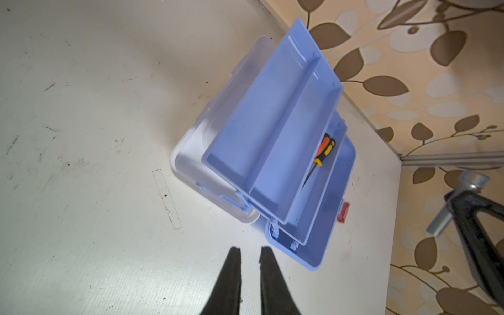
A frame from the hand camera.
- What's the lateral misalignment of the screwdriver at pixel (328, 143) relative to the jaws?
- The TCP must translate sideways to align with the screwdriver at pixel (328, 143), by 6 inches to the right.
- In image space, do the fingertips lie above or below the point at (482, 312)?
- In the picture, the fingertips are above the point at (482, 312).
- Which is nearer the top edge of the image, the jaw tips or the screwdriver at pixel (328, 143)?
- The screwdriver at pixel (328, 143) is nearer the top of the image than the jaw tips.
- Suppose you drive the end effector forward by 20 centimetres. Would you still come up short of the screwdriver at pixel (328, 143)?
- yep
